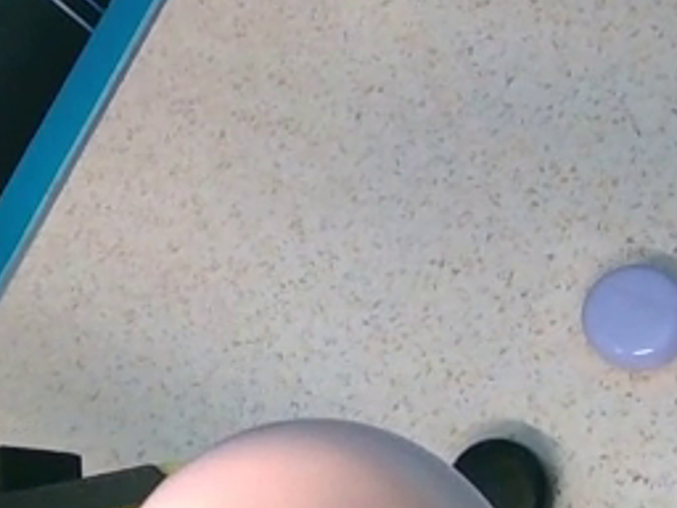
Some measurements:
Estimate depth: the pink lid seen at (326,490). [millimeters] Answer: roughly 111 mm
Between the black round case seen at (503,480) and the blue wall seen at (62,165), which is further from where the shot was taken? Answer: the blue wall
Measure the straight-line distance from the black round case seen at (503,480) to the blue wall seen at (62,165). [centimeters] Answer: roughly 43.8 cm
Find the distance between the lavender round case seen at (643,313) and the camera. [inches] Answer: roughly 19.4 in
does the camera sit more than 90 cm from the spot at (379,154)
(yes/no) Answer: no
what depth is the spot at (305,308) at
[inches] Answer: roughly 23.8 in
